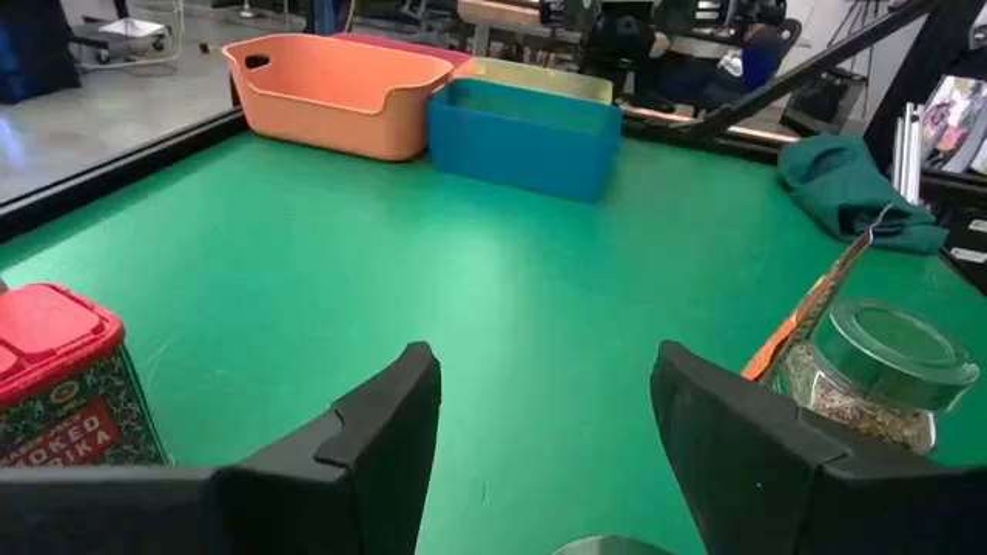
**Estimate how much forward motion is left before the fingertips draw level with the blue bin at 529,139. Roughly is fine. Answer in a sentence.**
The fingertips would come level with the blue bin at 529,139 after a forward move of 40cm.

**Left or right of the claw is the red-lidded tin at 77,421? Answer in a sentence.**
Relative to the end effector, the red-lidded tin at 77,421 falls on the left.

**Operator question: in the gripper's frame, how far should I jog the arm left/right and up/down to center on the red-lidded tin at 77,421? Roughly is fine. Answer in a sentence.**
To center the red-lidded tin at 77,421 on the tool axis, the gripper moves 15cm left and 4cm down.

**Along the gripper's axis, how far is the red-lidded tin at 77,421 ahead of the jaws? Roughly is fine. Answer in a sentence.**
Ignoring sideways offset, the red-lidded tin at 77,421 is ahead of the fingertips along the gripper's axis by 4cm.

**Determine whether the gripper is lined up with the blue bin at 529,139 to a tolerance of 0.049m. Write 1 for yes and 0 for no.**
1

